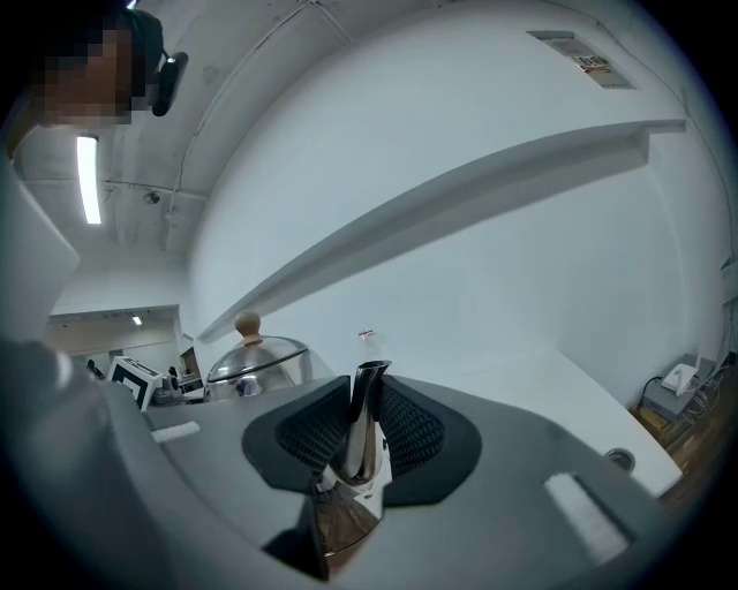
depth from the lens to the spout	9.8 centimeters
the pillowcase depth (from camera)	Pillowcase not found
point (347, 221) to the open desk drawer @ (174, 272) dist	Can't see any open desk drawer
